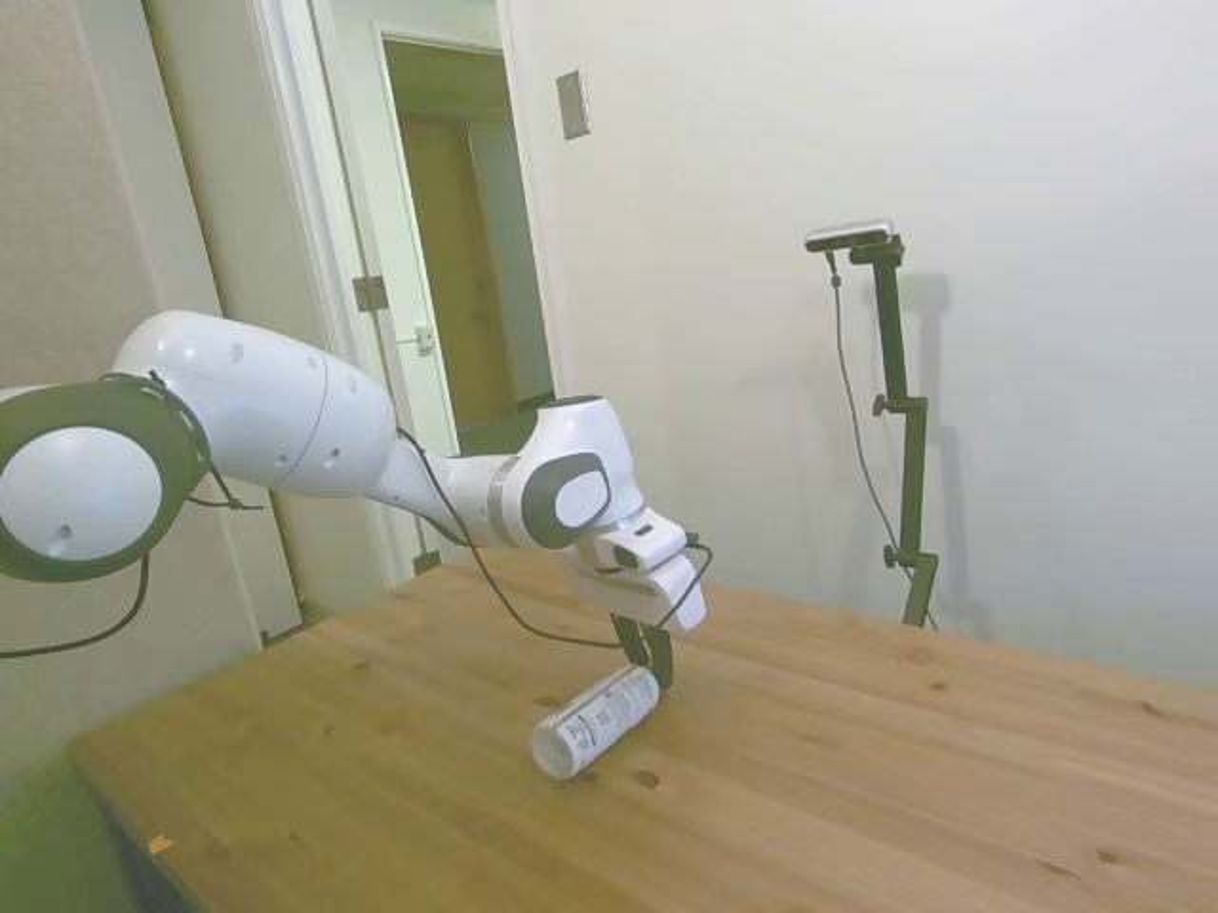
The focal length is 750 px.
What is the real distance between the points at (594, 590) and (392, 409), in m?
0.37
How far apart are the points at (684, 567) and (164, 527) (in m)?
0.48
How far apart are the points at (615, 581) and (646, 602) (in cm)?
5.1
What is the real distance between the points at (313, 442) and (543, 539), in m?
0.24
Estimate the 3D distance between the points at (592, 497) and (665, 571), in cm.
10.9
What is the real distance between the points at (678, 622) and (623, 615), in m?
0.11
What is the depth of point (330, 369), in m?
0.54
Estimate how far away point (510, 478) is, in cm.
70.3
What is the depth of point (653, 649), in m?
0.83
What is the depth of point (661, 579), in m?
0.75
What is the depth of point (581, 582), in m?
0.88
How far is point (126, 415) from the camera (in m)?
0.40
